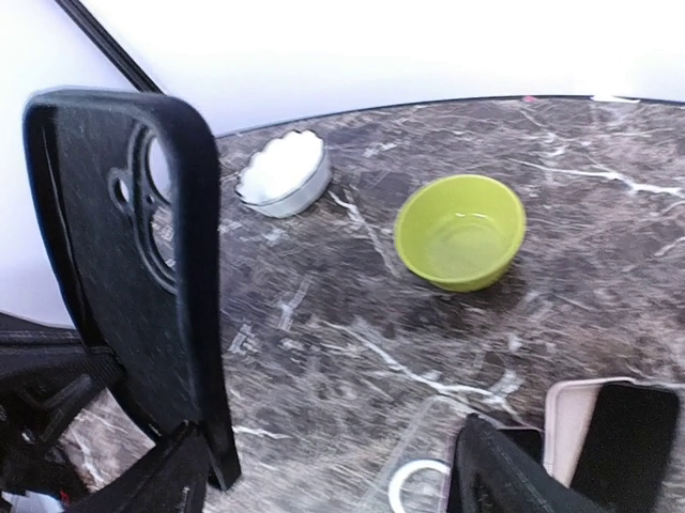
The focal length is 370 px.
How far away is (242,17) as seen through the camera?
48.7 cm

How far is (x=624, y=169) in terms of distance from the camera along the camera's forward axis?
293 millimetres

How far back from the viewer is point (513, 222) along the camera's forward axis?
0.284 meters

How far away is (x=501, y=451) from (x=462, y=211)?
29.4cm

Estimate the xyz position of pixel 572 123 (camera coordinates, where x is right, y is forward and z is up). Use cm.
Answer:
(28.5, 35.3, 16.0)

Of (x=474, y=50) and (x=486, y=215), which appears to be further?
(x=474, y=50)

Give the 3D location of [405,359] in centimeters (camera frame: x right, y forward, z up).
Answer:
(6.4, 31.0, -9.0)

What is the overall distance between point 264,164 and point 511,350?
0.424m

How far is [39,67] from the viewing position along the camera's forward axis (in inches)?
19.83

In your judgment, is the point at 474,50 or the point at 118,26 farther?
the point at 118,26

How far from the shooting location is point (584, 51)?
329mm

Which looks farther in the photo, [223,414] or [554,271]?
[554,271]

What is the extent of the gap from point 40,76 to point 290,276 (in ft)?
2.187

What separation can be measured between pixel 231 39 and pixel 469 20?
38.8cm

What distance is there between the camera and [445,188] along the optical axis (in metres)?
0.332

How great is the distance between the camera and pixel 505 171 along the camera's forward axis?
14.34 inches

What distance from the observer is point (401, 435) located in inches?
10.82

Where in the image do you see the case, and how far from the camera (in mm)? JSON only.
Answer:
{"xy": [128, 266], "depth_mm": 89}
